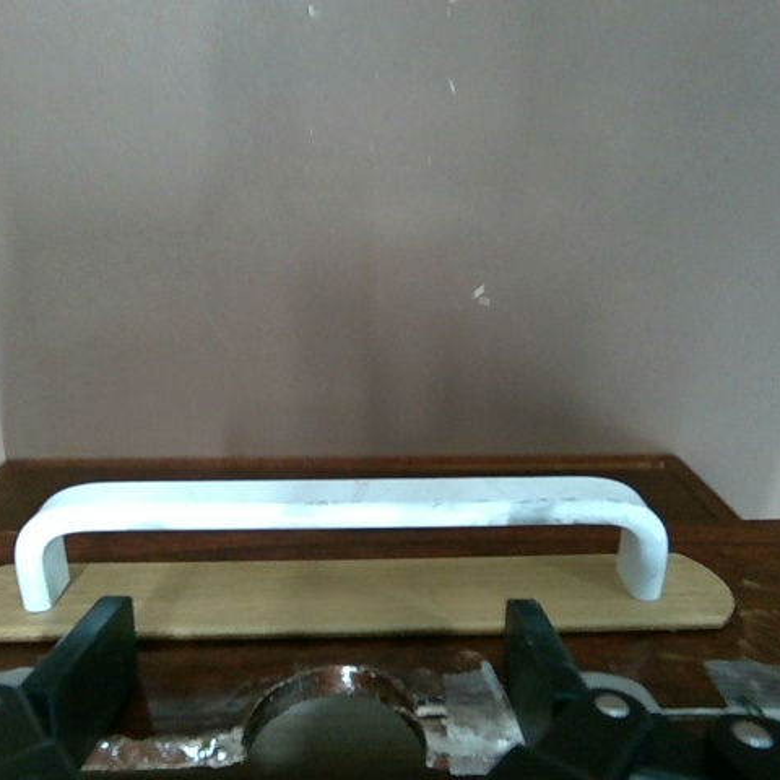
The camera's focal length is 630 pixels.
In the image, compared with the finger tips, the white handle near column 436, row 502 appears higher.
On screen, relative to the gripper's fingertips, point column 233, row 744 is lower.
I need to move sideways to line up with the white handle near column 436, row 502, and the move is 29 mm to the right.
